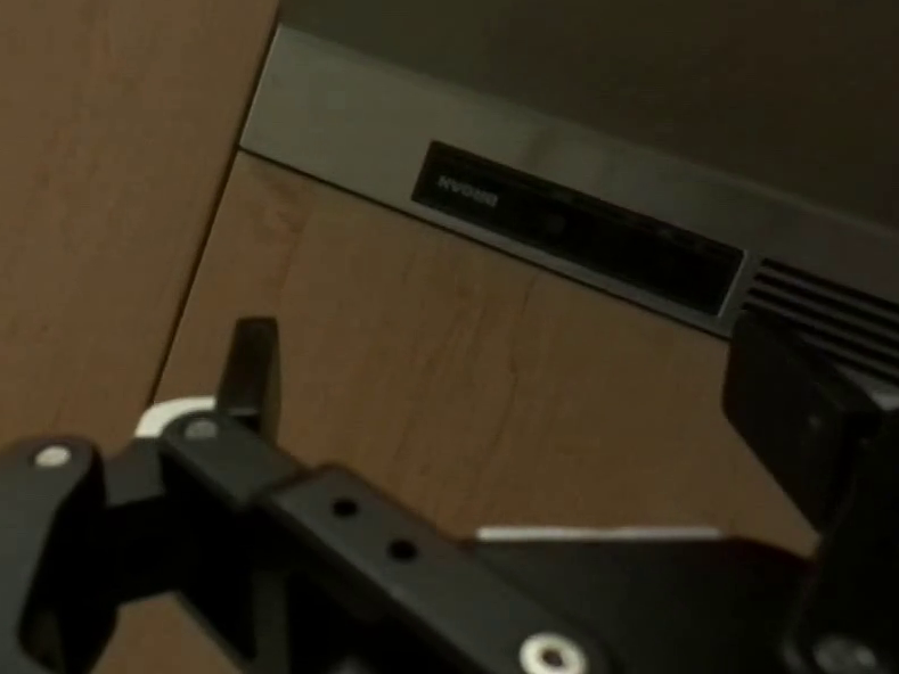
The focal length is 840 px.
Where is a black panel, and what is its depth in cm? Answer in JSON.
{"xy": [580, 225], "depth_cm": 36.7}
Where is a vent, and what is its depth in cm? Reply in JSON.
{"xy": [881, 326], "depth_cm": 32.8}
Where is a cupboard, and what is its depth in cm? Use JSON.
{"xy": [438, 366], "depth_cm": 39.7}
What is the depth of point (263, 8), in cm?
42.7
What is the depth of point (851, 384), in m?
0.130
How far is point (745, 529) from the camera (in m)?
0.351
